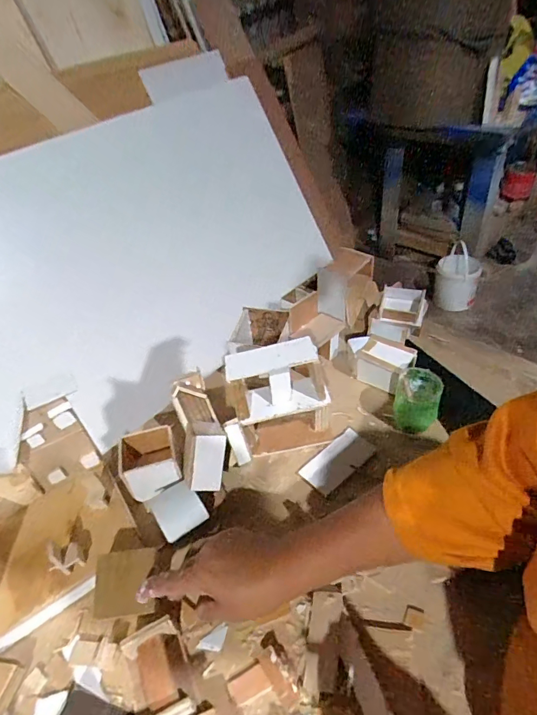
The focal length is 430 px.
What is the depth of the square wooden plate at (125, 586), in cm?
43.5
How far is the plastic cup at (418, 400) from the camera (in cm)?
57.4
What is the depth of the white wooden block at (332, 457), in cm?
55.9
